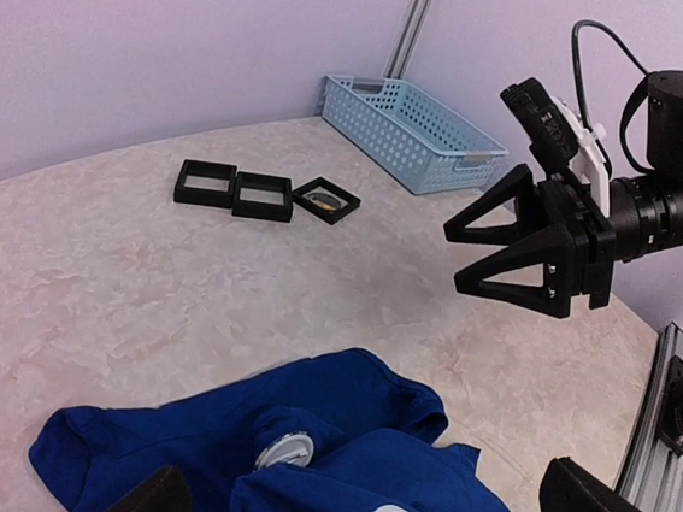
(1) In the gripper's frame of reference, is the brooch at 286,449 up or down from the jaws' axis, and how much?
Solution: Go 94 mm down.
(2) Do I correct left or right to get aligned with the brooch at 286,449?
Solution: That's left.
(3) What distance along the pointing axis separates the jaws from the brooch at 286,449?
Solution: The brooch at 286,449 is 96 mm ahead.
